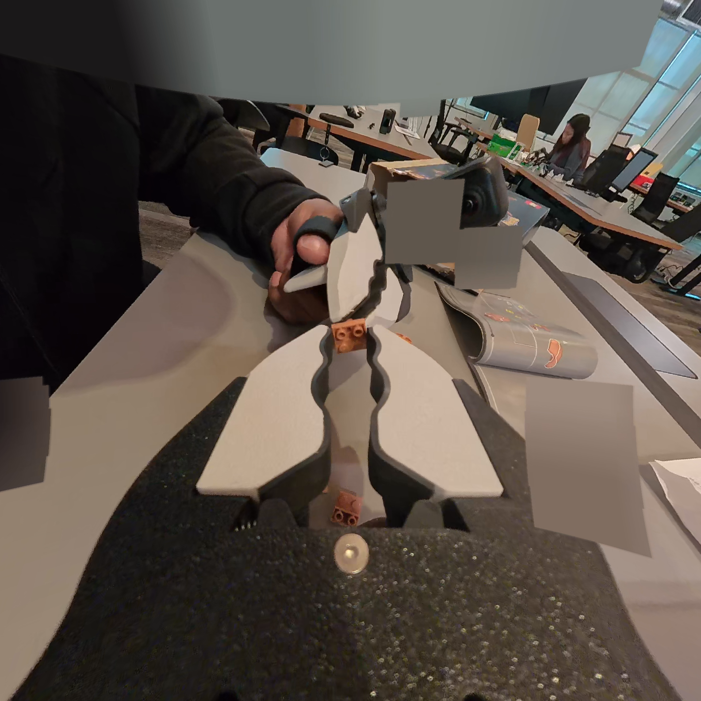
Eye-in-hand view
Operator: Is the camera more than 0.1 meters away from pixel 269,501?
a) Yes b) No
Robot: b
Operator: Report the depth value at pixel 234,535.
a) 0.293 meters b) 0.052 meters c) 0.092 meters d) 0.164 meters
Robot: b
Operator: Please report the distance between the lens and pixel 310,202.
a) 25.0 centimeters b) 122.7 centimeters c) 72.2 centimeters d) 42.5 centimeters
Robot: a
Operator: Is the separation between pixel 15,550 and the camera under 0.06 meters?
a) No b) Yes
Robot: a
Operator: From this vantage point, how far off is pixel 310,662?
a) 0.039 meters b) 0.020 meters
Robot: a
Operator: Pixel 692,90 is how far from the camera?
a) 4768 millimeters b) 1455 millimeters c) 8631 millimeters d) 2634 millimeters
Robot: a
